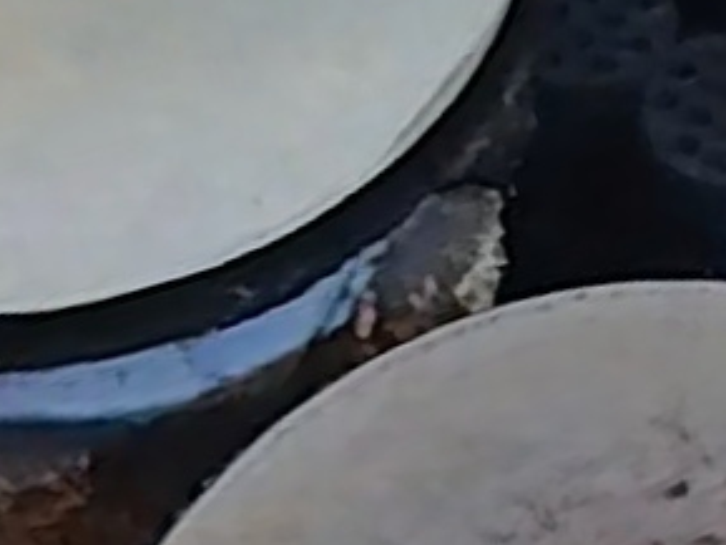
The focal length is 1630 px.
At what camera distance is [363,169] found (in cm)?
58.8

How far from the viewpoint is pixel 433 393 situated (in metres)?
0.540

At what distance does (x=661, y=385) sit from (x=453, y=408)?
0.226 feet

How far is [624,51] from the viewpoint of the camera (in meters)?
0.919

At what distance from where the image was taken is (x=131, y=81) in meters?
0.617

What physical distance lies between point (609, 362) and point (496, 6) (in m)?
0.158

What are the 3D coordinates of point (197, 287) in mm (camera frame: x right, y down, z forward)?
(-57, 5, 578)

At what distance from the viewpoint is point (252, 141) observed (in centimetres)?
59.2

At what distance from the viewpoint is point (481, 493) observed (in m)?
0.522

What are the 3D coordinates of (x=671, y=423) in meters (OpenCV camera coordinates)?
(0.100, 0.049, 0.528)

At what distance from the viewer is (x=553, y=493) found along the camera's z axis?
1.703ft

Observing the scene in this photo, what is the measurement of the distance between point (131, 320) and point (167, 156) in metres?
0.060

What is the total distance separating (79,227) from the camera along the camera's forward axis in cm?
58.0

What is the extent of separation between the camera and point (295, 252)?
58.5 cm

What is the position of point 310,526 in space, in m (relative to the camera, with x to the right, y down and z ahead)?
(-0.016, 0.079, 0.522)
